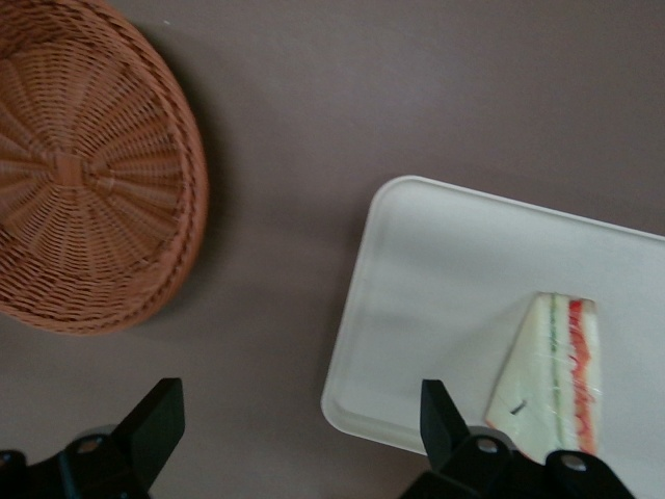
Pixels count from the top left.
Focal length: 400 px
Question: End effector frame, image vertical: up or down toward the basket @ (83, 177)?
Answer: up

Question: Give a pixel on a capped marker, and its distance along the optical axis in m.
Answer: not in the image

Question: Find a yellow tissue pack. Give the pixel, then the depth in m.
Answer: not visible

